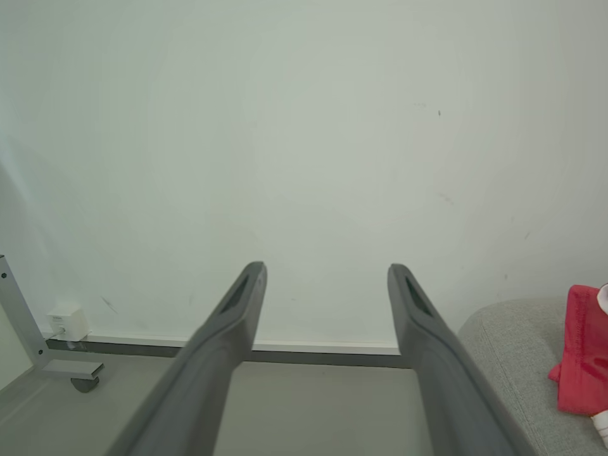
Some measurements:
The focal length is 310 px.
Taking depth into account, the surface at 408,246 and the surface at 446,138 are 22.4 cm apart.
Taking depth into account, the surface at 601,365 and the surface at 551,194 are 41.6 cm apart.
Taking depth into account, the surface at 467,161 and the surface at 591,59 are 24.4 cm apart.
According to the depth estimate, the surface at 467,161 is 56.8 cm from the camera.
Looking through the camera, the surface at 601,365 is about 23.6 cm away.
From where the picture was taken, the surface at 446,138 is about 56.6 cm away.
